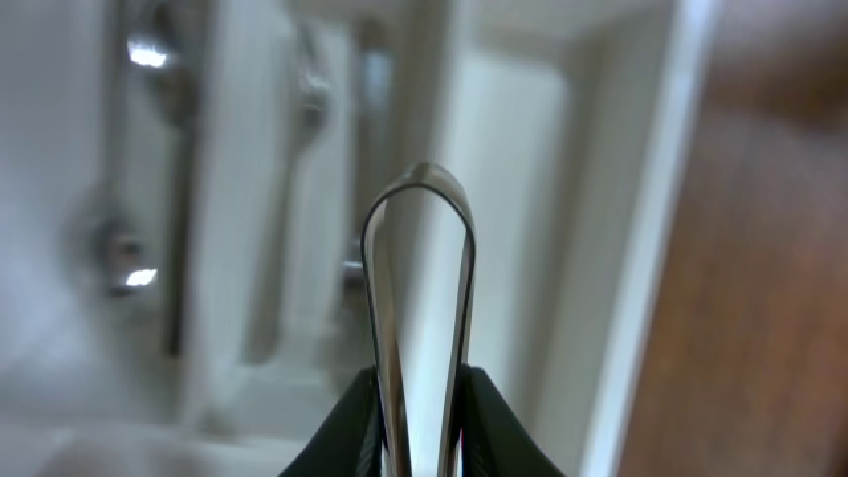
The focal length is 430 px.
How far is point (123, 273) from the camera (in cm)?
23.9
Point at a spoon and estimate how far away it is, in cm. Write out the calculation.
Position in the image: (310, 84)
Endpoints: (266, 360), (315, 45)
Size in the image = √((315 - 266)² + (360 - 45)²) = 319 px
True size ≈ 17.9 cm
Distance = focal length · true size / size in the image = 430 · 17.9 / 319 = 24.1 cm
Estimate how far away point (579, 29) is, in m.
0.24
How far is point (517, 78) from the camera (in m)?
0.24
